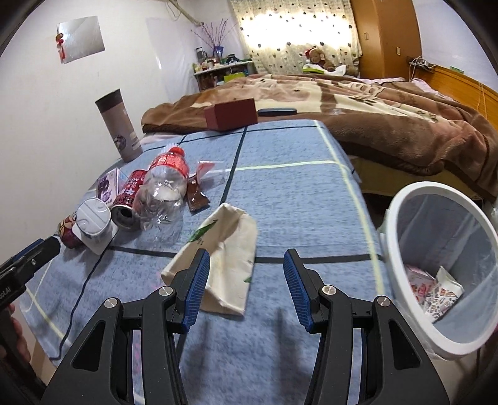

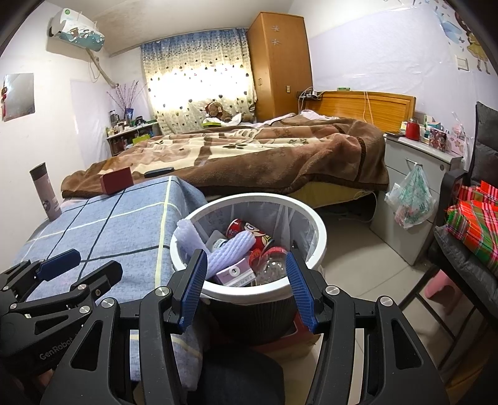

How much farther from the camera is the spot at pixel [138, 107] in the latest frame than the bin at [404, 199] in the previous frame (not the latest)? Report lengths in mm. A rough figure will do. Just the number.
2036
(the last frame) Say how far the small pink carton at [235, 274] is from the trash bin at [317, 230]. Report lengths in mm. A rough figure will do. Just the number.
136
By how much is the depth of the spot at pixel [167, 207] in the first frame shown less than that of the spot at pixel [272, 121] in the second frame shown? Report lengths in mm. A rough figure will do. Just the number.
1667
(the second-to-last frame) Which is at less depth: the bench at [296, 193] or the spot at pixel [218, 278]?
spot at pixel [218, 278]
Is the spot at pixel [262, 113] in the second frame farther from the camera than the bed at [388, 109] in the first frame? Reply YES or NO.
YES
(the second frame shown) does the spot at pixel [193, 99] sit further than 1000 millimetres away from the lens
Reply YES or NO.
YES
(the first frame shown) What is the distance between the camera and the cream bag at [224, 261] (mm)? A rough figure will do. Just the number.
153
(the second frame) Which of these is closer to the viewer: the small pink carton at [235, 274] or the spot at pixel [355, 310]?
spot at pixel [355, 310]
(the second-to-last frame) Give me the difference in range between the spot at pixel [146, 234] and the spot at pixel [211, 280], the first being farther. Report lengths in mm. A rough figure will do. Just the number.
79
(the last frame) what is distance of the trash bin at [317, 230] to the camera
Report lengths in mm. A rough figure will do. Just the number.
268
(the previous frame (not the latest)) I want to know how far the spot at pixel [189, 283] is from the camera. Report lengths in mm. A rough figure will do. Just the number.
83
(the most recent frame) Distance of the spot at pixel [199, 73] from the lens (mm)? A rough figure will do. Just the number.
2195
